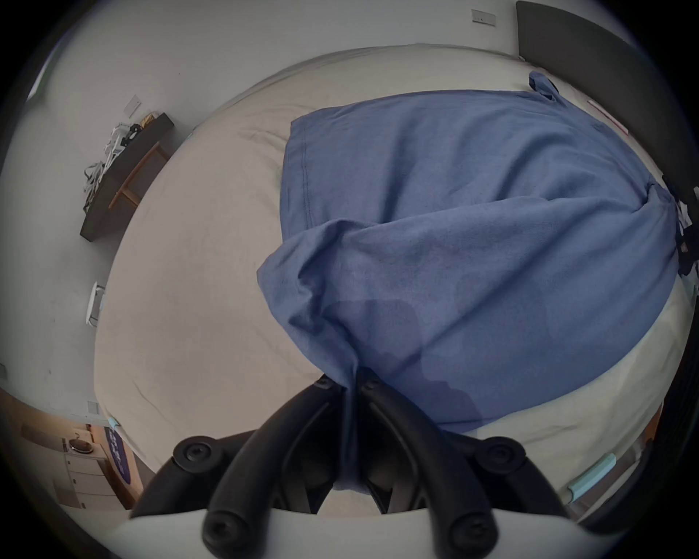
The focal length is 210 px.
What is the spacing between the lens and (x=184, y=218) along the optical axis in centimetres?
23.2

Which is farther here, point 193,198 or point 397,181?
point 193,198

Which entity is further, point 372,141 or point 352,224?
point 372,141

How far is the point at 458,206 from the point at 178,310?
0.26 metres

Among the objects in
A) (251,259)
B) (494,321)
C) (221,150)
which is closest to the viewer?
(494,321)

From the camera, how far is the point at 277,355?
11.9cm

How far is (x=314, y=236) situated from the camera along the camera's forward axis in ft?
0.41

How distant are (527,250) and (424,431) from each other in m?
0.11

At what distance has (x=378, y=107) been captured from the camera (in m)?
0.20

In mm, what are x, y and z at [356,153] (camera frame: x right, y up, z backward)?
(6, 117, -167)

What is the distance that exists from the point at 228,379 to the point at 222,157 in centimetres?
36.4

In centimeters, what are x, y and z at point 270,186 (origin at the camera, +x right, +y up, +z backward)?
(-8.1, 9.6, -18.9)

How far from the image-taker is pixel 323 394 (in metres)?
0.08

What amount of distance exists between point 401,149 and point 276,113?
0.34m

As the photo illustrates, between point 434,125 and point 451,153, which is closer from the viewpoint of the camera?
point 451,153

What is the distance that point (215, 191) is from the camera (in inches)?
9.03

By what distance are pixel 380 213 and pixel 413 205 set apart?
2.4 centimetres

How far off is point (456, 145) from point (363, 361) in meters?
0.19

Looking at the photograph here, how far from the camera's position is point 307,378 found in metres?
0.11

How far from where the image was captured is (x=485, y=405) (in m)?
0.08

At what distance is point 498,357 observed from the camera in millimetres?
88

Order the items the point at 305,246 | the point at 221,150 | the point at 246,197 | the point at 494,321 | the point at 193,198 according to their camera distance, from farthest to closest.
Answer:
the point at 221,150
the point at 193,198
the point at 246,197
the point at 305,246
the point at 494,321

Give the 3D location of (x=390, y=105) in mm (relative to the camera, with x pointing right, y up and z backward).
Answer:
(50, 216, -192)
